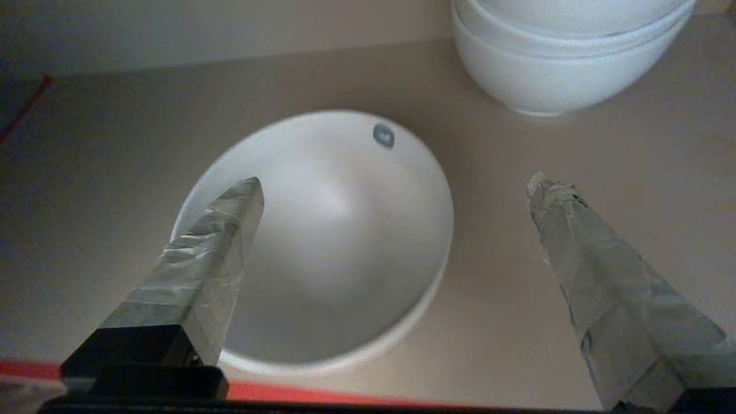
- Give me the range from the camera to the spot at (321, 226). [centimeters] Digits only.
= 20.4
- Camera-wise, the spot at (568, 359) or the spot at (230, 16), which is closer?
= spot at (568, 359)
- Which one is more distant from the lens: the spot at (27, 353) or the spot at (388, 77)?
= spot at (388, 77)
- What is the depth value of the spot at (706, 184) (centimeters)? Digits only.
= 19.1
- What depth does the camera see the spot at (330, 287) at (centimeters)? Digits only.
= 19.3
- Report the point-to-point distance between the spot at (321, 226) and the spot at (388, 77). [centimeters] Digits only.
= 14.7
